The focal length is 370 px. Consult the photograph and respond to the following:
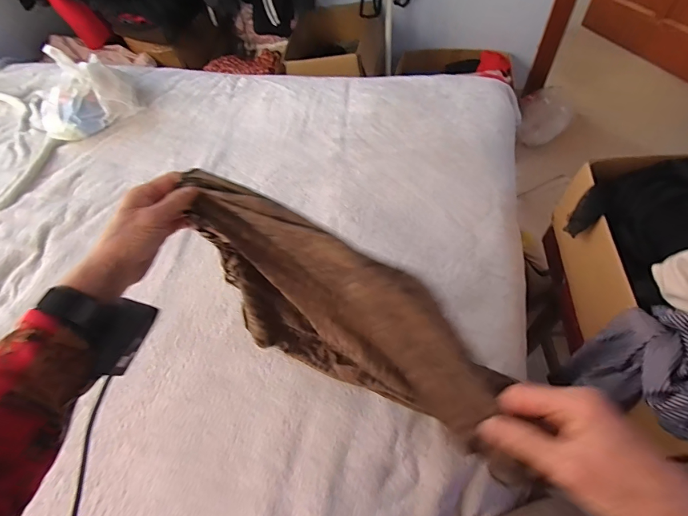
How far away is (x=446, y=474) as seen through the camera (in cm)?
49.0

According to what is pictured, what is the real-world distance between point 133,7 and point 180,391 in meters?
1.212

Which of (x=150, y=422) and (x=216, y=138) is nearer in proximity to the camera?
(x=150, y=422)

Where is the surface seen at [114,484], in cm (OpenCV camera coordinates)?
(-32.4, 31.9, 51.7)

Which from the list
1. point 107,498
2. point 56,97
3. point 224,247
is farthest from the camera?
point 56,97

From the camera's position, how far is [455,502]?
48.6 cm

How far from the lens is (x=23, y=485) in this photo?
0.912 feet

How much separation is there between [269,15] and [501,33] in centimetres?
96.1

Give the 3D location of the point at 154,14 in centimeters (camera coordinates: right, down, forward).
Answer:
(-60.4, -77.5, 116.7)

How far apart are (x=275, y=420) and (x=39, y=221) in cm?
67.1

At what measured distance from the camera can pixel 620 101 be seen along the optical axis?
190.4 cm

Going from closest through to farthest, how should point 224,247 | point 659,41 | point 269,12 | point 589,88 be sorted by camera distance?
point 224,247
point 269,12
point 659,41
point 589,88

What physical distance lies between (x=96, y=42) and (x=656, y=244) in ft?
5.531

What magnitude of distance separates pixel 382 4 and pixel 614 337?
49.29 inches

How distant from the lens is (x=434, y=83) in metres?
0.900

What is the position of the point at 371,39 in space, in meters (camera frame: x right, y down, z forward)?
(0.099, -0.789, 1.324)

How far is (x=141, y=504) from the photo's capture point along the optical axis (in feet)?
1.644

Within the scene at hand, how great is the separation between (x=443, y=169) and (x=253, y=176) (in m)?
0.407

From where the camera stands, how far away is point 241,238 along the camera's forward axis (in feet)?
1.417

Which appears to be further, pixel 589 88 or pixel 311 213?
pixel 589 88

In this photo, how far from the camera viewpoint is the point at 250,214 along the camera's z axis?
1.243 ft

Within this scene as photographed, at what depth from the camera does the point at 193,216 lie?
42.2cm
